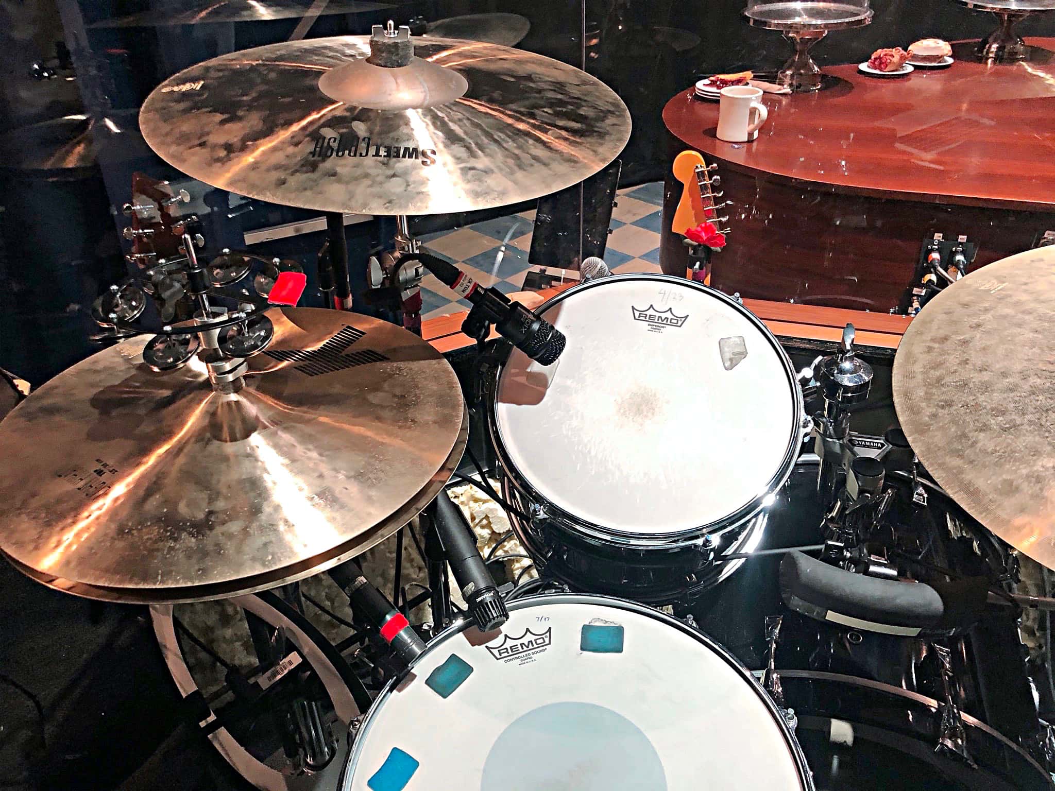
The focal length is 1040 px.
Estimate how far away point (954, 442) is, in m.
0.73
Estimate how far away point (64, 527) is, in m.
0.84
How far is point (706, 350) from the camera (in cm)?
114.2
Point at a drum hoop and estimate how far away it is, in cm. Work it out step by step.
Position in the image: (672, 535)
Endpoints: (501, 462), (805, 411)
Apparent span = √((805 - 501)² + (462 - 411)²) = 308 px
Real span ≈ 31.5 cm
Distance = focal length × real span / apparent span = 1040 × 31.5 / 308 = 106.4 cm
